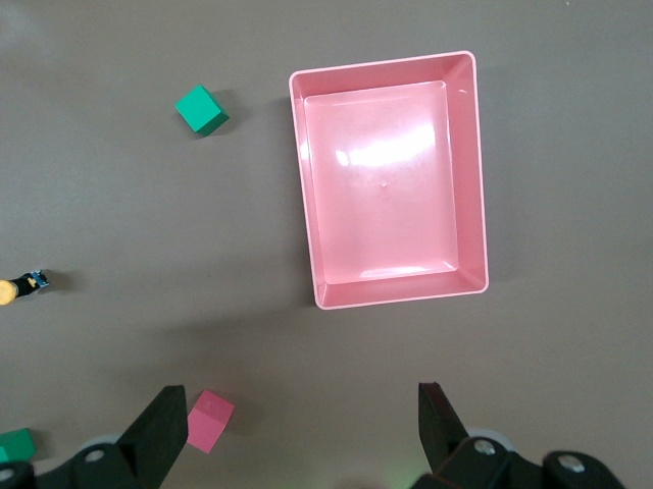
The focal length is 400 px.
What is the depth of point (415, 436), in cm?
69.3
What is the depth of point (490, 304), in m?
0.651
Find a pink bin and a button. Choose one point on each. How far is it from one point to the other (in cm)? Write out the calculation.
Pink bin: at (466, 173), depth ~ 56.8 cm
Button: at (20, 286), depth ~ 59.9 cm
Difference across the image ~ 69.1 cm
Depth difference = 59.9 - 56.8 = 3.1 cm
Straight-line distance = sqrt(difference across the image**2 + depth difference**2) = sqrt(69.1**2 + 3.1**2) = 69.2 cm
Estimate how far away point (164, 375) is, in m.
0.684
